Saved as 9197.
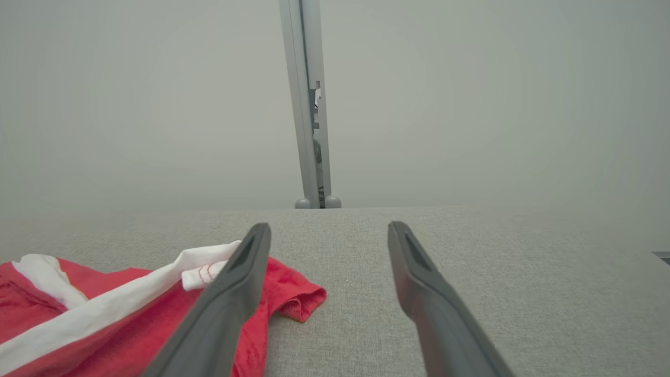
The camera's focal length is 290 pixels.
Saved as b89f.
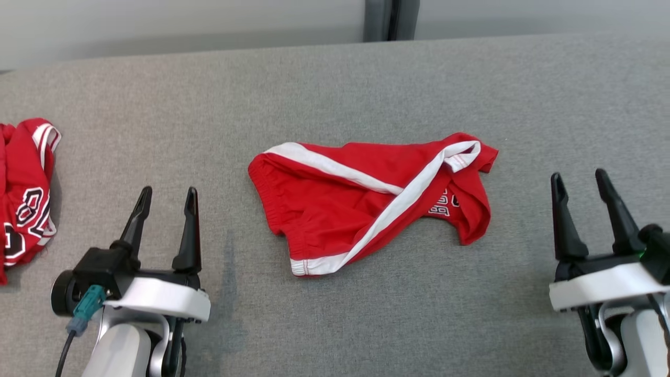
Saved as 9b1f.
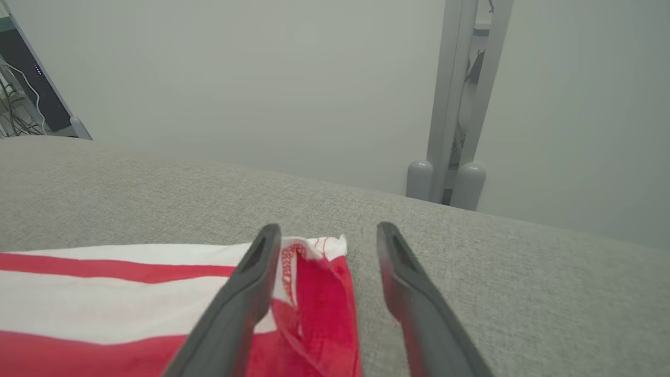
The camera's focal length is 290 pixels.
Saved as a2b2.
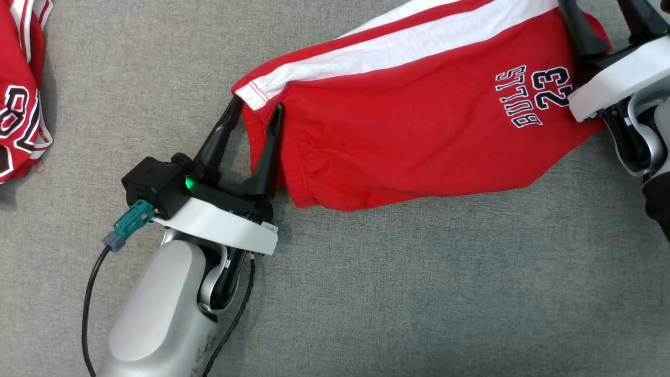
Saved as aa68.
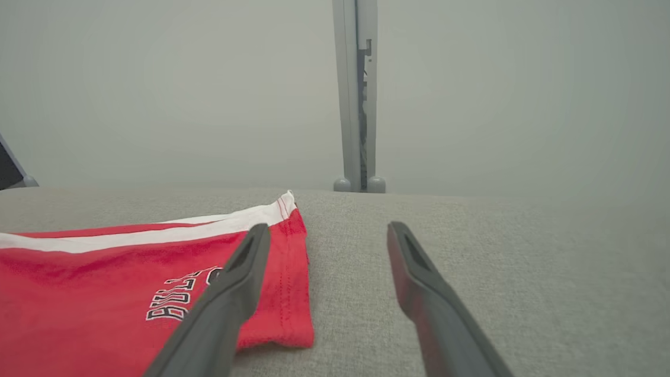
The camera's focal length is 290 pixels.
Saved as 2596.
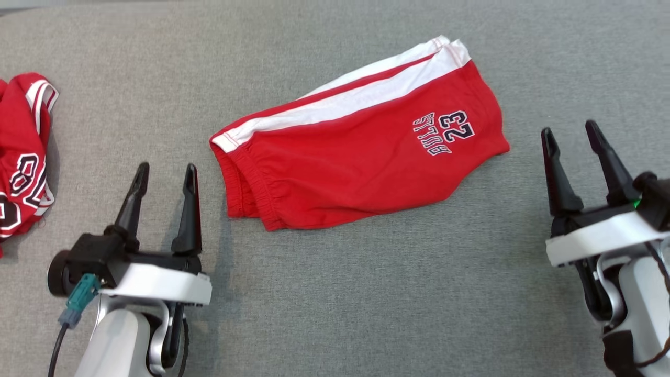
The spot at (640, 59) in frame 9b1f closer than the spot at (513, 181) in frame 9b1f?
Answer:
Yes
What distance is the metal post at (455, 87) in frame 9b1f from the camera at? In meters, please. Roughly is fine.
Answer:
0.39 m
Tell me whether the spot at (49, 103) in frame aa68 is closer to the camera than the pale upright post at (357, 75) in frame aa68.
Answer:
No
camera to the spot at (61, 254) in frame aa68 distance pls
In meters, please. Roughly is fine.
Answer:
0.21 m
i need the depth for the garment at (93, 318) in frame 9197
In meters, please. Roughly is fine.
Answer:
0.16 m
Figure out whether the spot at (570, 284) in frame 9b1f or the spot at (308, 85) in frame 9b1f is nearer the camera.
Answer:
The spot at (570, 284) in frame 9b1f
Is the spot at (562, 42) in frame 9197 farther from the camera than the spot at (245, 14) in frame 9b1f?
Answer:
Yes
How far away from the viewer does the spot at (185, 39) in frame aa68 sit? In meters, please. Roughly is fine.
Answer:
0.56 m
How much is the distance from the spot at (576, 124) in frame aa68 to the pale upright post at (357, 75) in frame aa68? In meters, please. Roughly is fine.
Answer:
0.39 m
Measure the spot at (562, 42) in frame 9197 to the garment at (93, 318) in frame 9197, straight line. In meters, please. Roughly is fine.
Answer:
0.77 m
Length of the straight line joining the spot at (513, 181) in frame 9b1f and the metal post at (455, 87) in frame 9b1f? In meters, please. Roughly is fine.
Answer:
0.16 m
